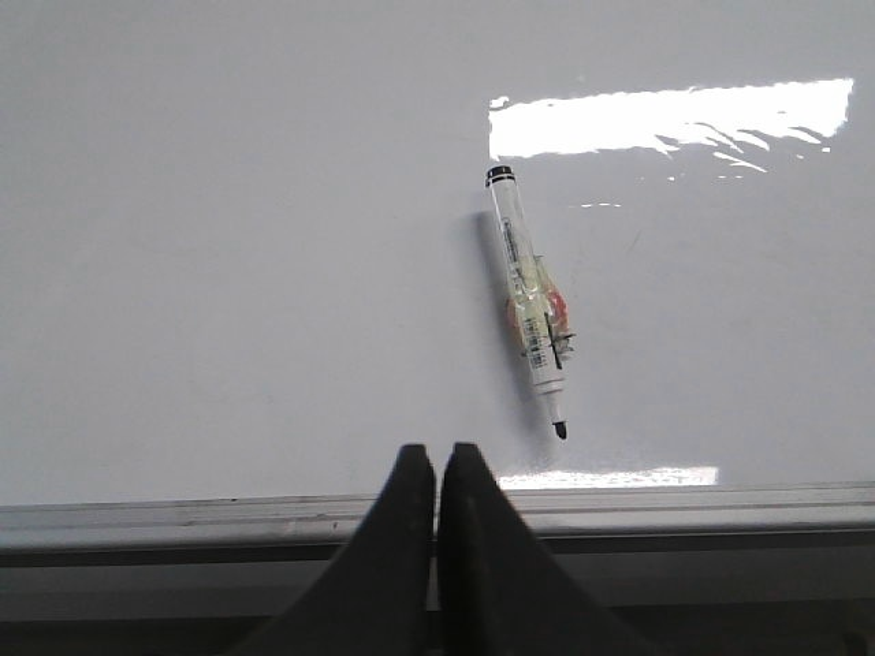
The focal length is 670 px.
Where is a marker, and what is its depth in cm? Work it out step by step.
Pixel: (536, 306)
Edges: (488, 172), (563, 385)
Apparent size = √((563 - 488)² + (385 - 172)²) = 226 px
Physical size ≈ 11.2 cm
Depth = focal length · physical size / apparent size = 670 · 11.2 / 226 = 33.2 cm
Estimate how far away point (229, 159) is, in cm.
36.5
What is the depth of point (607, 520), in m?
0.310
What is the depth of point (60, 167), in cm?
36.1
